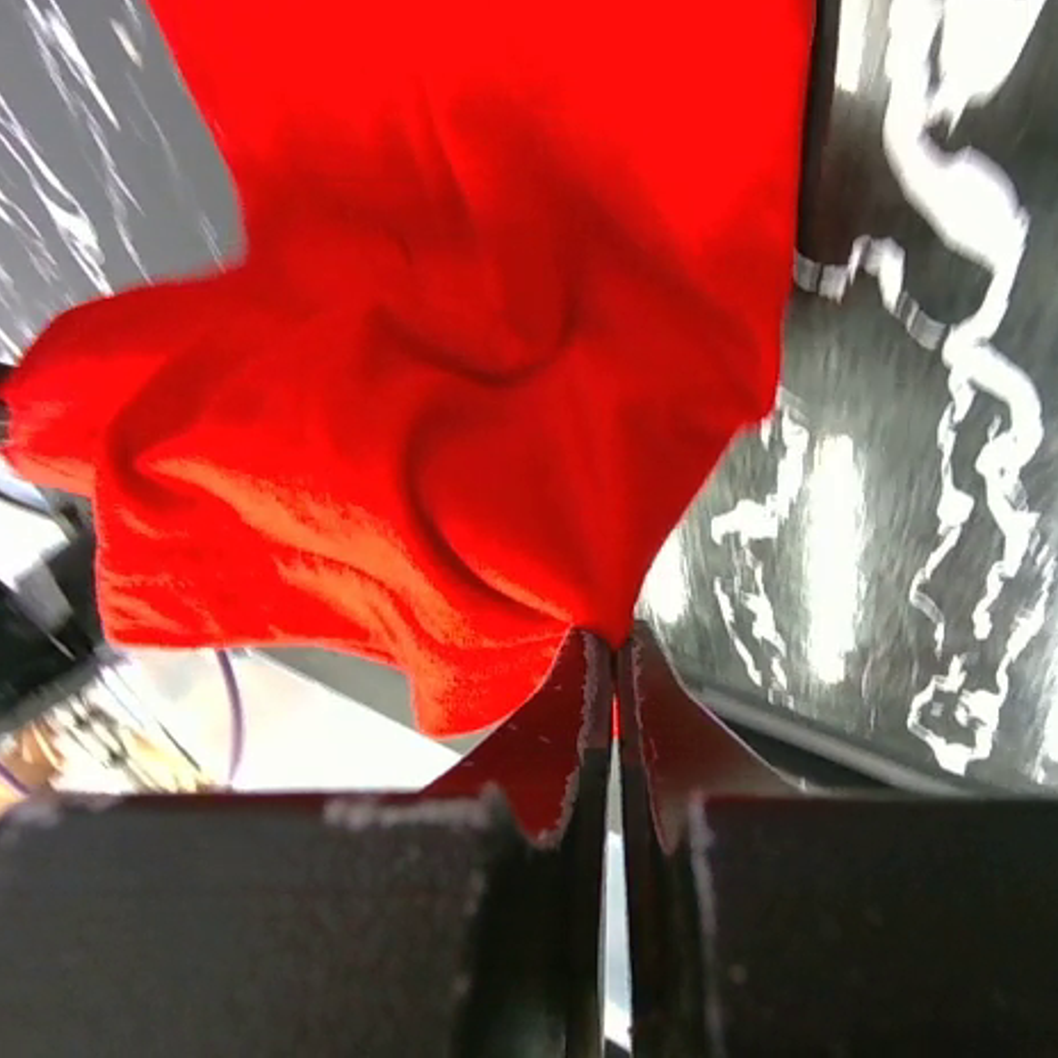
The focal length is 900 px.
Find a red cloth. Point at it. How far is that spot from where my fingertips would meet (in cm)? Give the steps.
Where the fingertips would meet: pixel (614, 637), depth ≈ 14.9 cm
Red cloth: pixel (416, 436), depth ≈ 16.6 cm
Forward = object depth - fingertip depth = 16.6 - 14.9 = 1.7 cm
Right of the fingertips ≈ -3.7 cm
Down from the fingertips ≈ -3.5 cm
Distance = √(forward² + right² + down²) = √(1.7² + (-3.7)² + (-3.5)²) = 5.4 cm
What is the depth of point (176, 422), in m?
0.172
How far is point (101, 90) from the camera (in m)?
0.272
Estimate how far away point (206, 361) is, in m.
0.184
